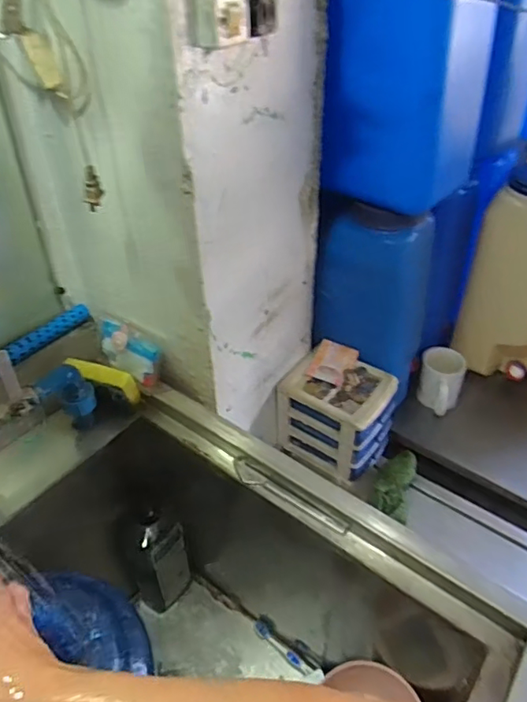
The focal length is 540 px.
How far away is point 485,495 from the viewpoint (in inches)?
40.28

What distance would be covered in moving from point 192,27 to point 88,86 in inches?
6.11

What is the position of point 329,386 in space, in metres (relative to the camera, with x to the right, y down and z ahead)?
(0.114, 0.060, 0.934)

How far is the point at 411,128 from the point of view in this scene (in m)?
0.689

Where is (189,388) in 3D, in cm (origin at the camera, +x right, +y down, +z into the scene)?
(-10.8, 5.4, 81.1)

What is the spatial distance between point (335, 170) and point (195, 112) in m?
0.299

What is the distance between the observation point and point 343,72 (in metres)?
0.698

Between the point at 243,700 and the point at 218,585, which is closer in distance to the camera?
the point at 243,700

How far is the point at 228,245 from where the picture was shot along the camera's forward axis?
0.661 metres

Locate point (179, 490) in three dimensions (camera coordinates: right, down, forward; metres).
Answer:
(-0.141, 0.235, 0.936)

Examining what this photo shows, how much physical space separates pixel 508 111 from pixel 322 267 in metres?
0.421

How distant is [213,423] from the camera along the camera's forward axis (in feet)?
2.490

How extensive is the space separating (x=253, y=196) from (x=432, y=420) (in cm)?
65.1

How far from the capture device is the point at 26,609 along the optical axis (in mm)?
445

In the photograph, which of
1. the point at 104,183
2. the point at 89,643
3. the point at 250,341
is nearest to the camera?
the point at 89,643

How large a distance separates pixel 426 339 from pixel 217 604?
67.5 centimetres

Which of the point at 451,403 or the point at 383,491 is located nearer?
the point at 383,491

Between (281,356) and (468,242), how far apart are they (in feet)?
1.517

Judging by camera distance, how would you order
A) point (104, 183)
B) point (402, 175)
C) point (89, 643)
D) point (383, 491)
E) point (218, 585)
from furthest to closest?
point (218, 585) → point (383, 491) → point (402, 175) → point (104, 183) → point (89, 643)

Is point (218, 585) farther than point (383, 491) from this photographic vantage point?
Yes

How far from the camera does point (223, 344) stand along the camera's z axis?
74.2 centimetres

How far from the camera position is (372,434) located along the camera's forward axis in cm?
91.0

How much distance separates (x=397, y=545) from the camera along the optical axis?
1.995 ft
